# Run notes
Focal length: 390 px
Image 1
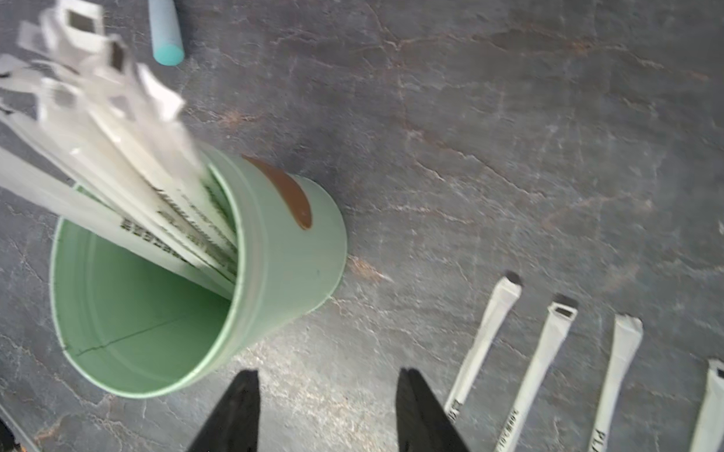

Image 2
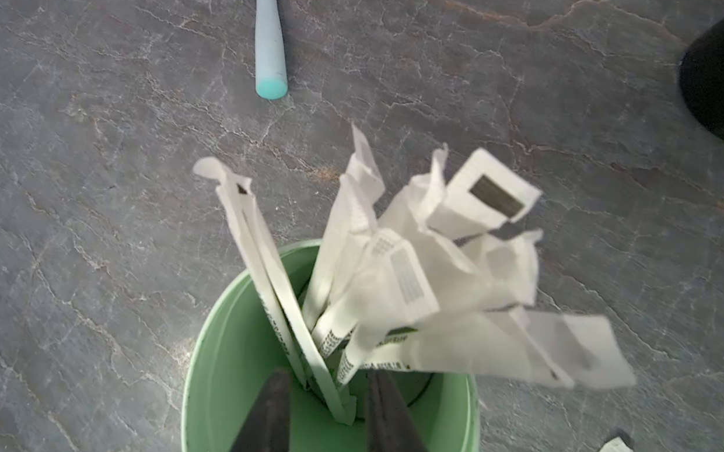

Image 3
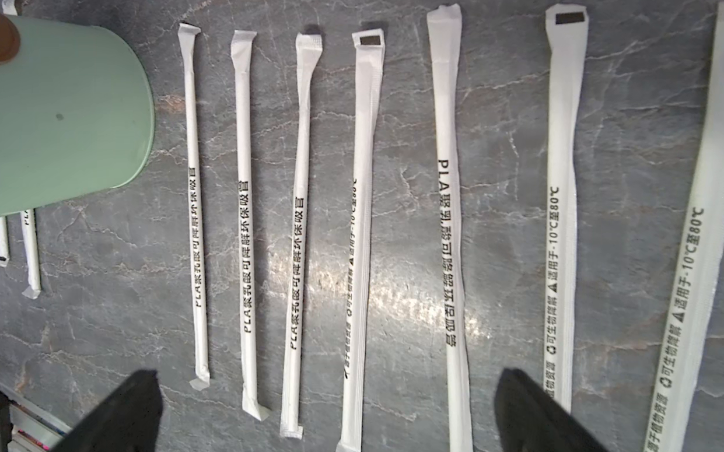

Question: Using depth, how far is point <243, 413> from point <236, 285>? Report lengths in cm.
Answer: 8.9

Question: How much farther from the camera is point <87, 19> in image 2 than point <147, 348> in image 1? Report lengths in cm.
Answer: 14.0

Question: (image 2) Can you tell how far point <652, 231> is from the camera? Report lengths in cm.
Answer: 28.7

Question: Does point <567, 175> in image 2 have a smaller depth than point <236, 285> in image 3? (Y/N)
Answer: N

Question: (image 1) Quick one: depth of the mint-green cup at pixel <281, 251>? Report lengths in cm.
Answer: 18.6

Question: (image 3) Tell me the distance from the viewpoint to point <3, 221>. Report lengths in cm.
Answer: 31.6

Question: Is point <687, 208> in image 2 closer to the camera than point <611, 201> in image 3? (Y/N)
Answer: N

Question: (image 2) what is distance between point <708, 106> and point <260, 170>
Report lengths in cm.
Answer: 31.6

